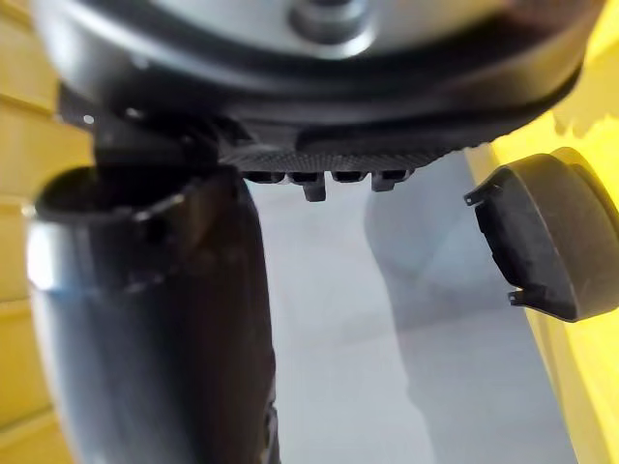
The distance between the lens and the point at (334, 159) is 7.1 cm.
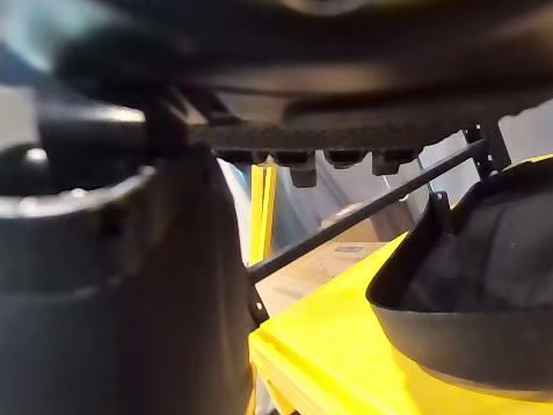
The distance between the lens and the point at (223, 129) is 6.8 cm.
